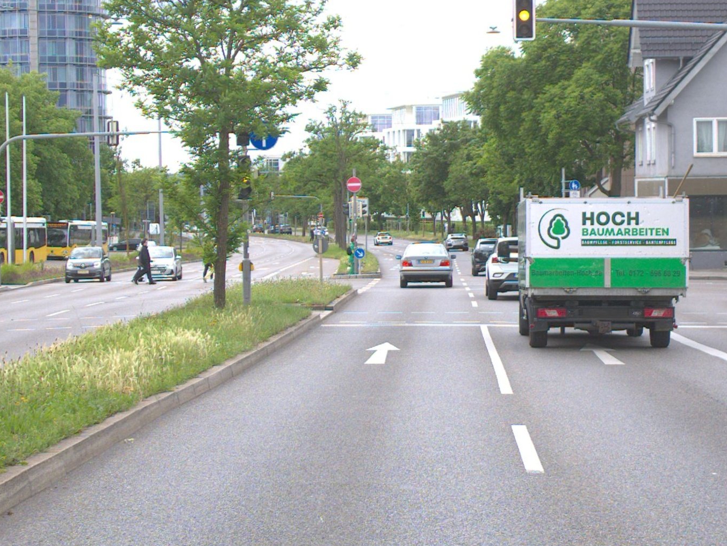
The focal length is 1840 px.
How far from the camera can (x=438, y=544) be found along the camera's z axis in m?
9.31

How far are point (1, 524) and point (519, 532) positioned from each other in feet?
8.95

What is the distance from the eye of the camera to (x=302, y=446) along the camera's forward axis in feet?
44.9

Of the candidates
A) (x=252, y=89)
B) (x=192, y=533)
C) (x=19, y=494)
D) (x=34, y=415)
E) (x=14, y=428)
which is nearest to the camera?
(x=192, y=533)

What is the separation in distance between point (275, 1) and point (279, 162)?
9.85 feet

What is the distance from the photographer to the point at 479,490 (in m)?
11.5

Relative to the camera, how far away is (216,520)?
33.1 feet

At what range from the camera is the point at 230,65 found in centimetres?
2986

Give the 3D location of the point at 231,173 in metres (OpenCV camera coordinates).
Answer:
(-2.22, -1.66, 31.03)

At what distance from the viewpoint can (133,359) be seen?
16607 millimetres

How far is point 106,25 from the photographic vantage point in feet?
102

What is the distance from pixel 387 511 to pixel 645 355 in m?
14.4

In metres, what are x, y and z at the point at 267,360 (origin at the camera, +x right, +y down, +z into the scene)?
(-1.17, 1.06, 22.34)

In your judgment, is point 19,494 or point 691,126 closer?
point 19,494

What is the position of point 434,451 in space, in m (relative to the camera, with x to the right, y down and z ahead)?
(0.52, 1.28, 13.37)

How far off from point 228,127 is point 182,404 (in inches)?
534

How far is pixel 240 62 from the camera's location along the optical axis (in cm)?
2981

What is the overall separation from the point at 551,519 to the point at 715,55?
216 ft

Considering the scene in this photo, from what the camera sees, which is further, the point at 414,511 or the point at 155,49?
the point at 155,49

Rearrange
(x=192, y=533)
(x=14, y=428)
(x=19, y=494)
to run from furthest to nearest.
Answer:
(x=14, y=428) → (x=19, y=494) → (x=192, y=533)

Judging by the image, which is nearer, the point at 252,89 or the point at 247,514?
the point at 247,514

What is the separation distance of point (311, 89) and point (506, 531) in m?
24.0

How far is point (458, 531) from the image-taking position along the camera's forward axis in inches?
385
